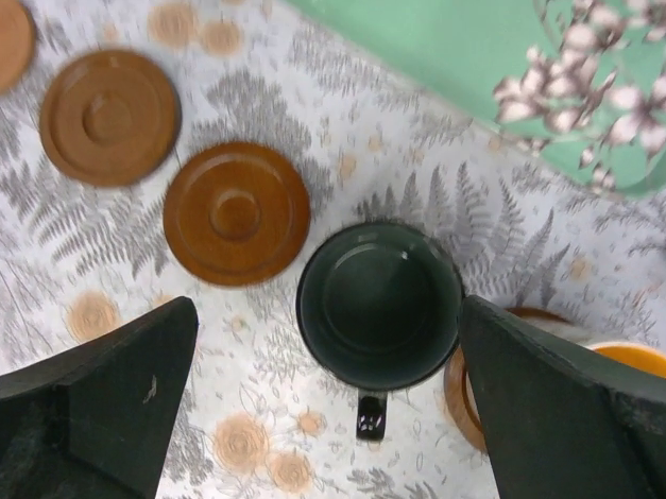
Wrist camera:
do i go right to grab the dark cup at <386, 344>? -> Yes.
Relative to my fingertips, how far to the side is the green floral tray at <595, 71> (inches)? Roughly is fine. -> right: 8
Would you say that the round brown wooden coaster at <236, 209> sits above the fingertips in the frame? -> Yes.
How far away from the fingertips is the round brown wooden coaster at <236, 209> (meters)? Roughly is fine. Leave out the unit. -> 0.21
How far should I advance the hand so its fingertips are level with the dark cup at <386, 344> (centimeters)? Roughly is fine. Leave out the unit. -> 5
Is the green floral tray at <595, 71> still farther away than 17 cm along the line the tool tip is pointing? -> Yes.
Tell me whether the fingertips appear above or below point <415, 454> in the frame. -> Above.
